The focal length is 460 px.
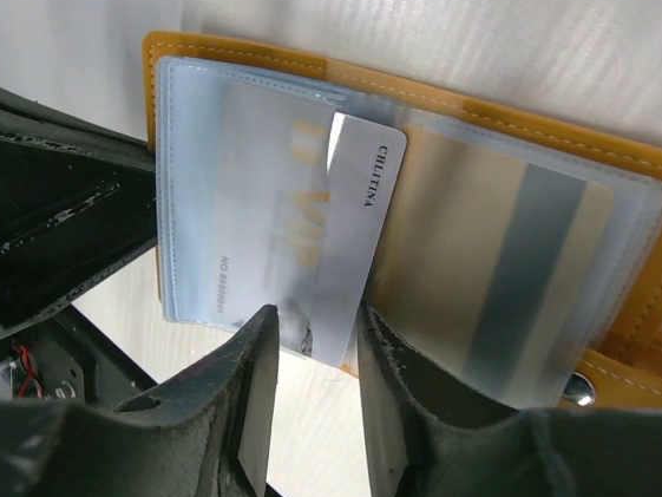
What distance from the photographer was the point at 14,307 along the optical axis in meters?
0.136

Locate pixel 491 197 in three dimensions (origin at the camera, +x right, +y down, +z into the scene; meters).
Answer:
(0.039, -0.012, 0.112)

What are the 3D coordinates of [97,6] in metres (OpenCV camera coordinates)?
(-0.090, -0.093, 0.176)

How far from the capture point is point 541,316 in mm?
114

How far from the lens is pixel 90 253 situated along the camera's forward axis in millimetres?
148

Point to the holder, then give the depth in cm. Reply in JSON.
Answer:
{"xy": [425, 93], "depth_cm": 12.0}

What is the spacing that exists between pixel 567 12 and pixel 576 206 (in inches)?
1.64

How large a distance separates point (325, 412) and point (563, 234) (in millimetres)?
124

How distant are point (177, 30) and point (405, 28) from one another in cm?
8.5

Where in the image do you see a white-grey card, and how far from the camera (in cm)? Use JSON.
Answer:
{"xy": [354, 235], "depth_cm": 13.7}

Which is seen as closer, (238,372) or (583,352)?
(238,372)

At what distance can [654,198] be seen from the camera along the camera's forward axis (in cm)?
9.6

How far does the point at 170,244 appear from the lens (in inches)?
6.21

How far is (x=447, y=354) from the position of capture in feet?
0.439

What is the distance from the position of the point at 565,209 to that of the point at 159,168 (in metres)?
0.116

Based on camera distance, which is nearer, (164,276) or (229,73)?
(229,73)

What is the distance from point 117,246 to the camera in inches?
6.01

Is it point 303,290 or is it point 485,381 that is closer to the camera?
point 485,381

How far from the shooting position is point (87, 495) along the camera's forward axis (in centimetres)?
3.3
